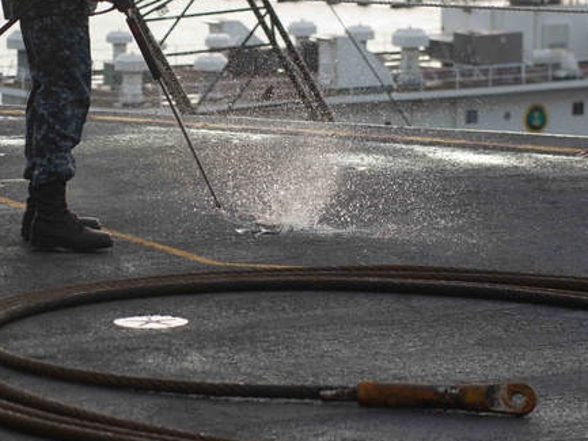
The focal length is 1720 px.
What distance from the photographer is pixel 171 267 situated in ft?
20.4

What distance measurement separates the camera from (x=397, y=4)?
619 inches

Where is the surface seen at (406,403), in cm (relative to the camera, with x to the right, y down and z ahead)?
(29, 47, 445)

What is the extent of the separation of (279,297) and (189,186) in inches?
89.9

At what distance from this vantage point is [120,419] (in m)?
4.19

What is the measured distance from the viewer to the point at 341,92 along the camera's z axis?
57367 millimetres

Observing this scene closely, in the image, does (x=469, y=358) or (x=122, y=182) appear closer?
(x=469, y=358)

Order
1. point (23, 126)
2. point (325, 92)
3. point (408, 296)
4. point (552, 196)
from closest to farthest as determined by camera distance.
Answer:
point (408, 296), point (552, 196), point (23, 126), point (325, 92)

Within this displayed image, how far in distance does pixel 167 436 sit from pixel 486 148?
17.7 feet

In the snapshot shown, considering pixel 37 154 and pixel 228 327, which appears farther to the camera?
pixel 37 154

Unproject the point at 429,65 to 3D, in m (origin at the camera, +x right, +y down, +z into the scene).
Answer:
(5.09, -5.81, 64.77)

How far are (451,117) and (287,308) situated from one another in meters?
55.9

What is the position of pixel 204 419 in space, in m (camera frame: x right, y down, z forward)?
(-0.23, 0.50, 4.38)

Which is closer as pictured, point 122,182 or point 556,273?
point 556,273

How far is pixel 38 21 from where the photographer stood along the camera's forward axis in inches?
251

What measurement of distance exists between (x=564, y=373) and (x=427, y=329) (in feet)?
1.99

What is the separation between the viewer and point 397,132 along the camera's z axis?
9.70 meters

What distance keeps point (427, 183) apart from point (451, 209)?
654 millimetres

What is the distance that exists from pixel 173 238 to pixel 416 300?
4.50ft

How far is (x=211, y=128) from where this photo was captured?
995cm

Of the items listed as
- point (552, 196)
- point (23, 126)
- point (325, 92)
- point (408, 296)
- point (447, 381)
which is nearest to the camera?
point (447, 381)

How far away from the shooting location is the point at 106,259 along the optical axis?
639 cm

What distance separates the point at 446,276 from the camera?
5.88 metres
